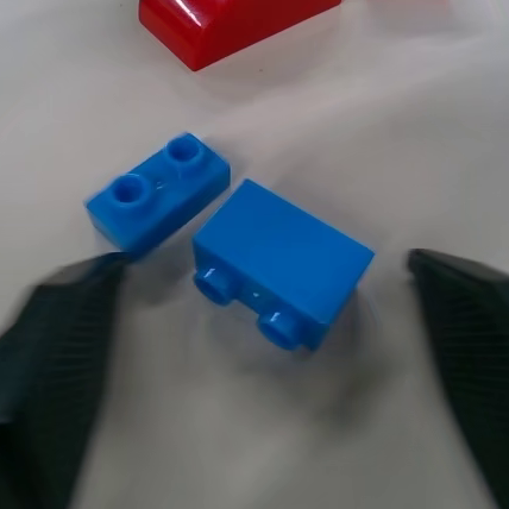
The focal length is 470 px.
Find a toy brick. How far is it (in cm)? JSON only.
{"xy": [151, 201], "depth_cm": 10.4}
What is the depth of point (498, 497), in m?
0.069
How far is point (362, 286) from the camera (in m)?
0.106
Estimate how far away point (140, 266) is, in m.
0.107
